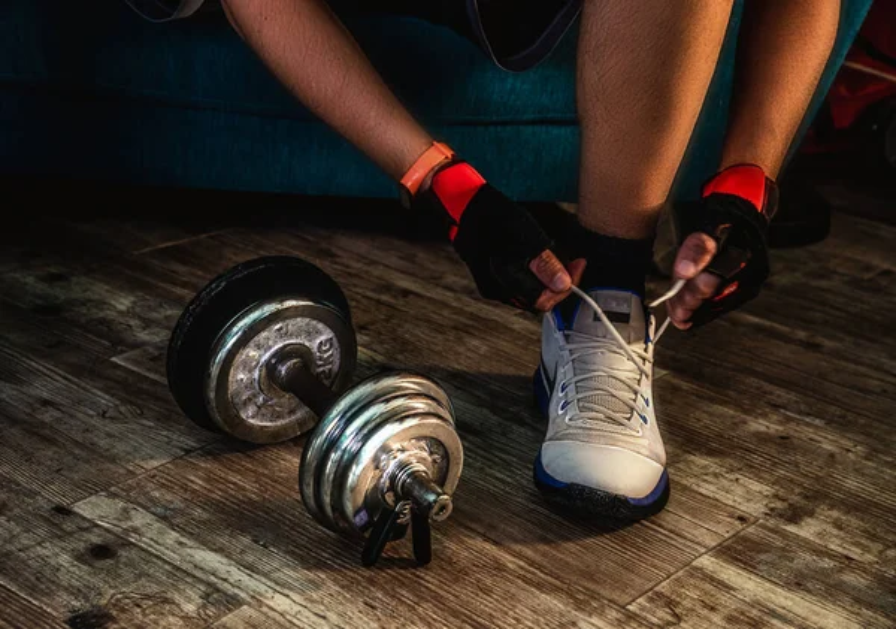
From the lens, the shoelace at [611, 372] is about 1.69 metres away.
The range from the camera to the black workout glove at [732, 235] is 1.64 metres.
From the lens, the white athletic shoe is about 1.66 metres away.
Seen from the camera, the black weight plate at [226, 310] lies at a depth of 1.58 metres.
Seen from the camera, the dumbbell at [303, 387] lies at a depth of 1.59 metres.
